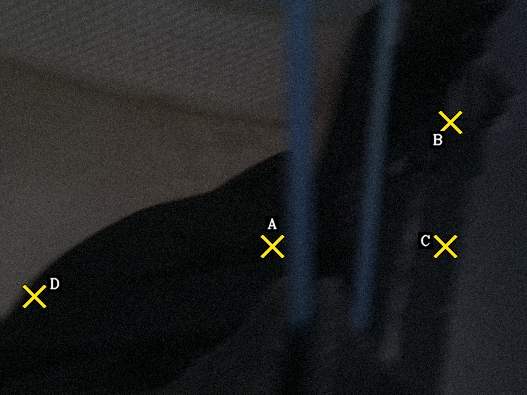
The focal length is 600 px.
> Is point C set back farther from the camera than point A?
yes
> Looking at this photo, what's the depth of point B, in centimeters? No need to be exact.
61 cm
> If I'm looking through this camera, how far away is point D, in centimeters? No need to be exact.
45 cm
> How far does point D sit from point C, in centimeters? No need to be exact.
35 cm
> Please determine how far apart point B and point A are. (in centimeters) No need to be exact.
27 cm
